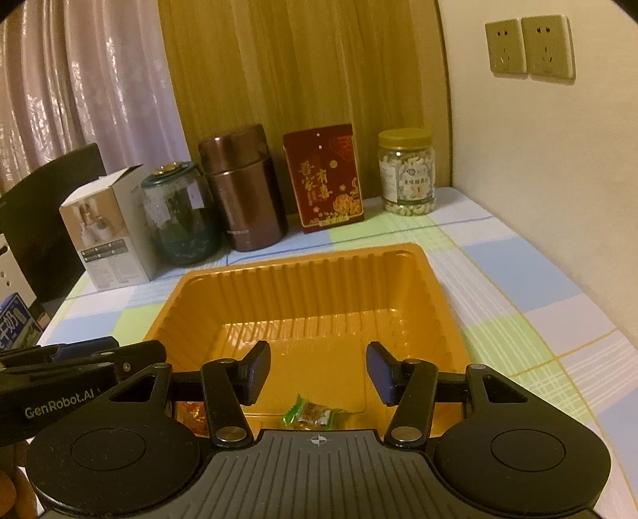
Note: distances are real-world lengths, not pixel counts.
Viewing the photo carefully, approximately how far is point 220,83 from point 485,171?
48.1 cm

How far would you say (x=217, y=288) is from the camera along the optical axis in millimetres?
323

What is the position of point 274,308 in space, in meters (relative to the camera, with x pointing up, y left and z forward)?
(-0.035, 0.049, 0.327)

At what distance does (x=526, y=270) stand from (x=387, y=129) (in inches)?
13.63

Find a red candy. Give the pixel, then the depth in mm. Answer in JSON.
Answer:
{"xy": [191, 414], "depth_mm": 211}

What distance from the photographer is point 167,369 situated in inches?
3.28

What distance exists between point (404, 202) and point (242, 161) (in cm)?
26.6

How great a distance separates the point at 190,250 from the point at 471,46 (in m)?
0.586

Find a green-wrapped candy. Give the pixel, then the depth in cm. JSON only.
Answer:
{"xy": [313, 416], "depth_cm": 21.1}

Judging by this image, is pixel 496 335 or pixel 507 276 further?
pixel 507 276

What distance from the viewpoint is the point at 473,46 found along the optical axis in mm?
333

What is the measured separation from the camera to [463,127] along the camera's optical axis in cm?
46.7

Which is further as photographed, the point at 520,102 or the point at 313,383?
the point at 520,102

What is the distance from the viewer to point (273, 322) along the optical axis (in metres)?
0.331

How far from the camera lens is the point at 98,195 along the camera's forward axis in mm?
355

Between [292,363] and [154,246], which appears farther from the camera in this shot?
[154,246]

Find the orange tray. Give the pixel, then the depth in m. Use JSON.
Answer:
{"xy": [302, 279], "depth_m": 0.311}

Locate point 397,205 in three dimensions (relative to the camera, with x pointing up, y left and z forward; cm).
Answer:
(11.9, -13.4, 48.4)

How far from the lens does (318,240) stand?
0.467m

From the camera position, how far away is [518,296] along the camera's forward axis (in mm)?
289
